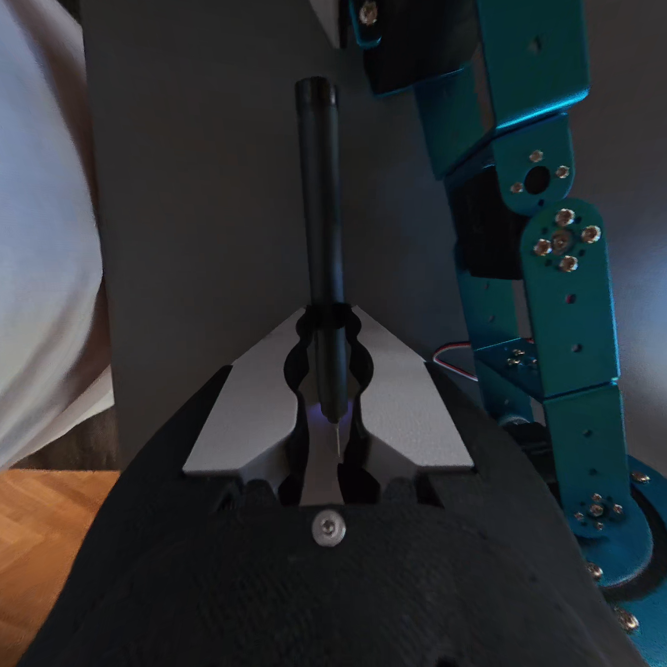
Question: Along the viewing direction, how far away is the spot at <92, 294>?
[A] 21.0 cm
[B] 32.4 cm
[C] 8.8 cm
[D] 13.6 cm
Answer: [D] 13.6 cm

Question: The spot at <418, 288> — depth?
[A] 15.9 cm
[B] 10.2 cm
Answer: [A] 15.9 cm

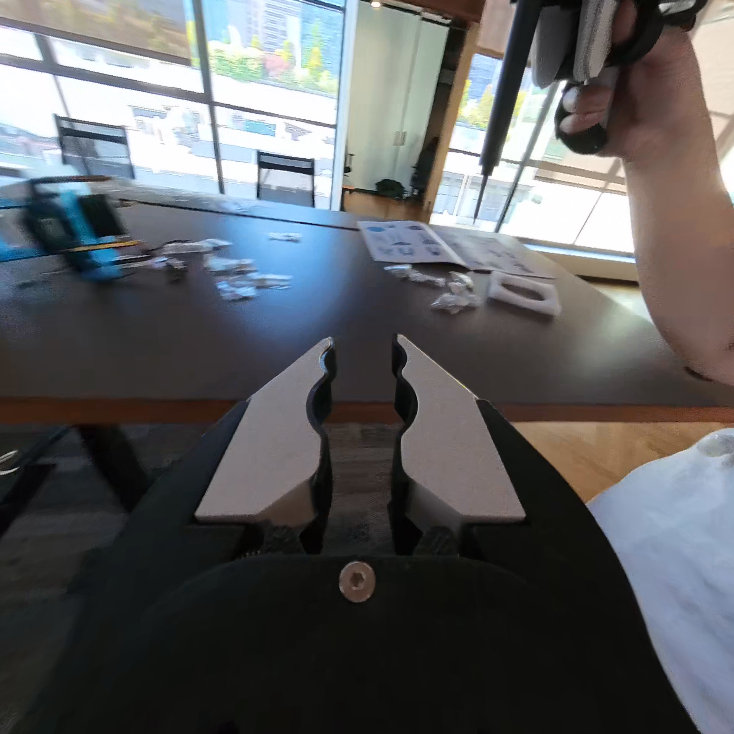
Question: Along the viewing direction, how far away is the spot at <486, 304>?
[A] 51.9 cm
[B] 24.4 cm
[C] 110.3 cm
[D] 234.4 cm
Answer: [A] 51.9 cm

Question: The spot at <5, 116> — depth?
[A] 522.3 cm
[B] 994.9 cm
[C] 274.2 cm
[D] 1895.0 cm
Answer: [C] 274.2 cm

